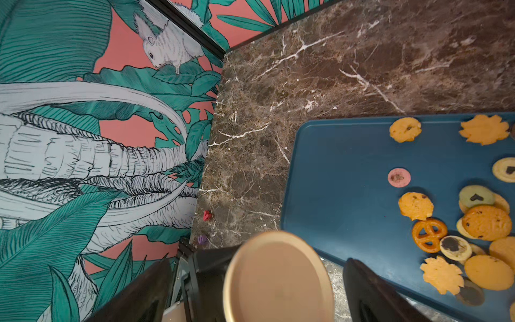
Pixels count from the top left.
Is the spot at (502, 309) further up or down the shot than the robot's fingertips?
down
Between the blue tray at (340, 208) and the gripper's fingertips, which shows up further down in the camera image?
the gripper's fingertips
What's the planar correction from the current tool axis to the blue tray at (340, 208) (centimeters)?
17.0 cm to the right; 14.6 cm down
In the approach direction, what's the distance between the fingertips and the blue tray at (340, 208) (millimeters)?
227 mm
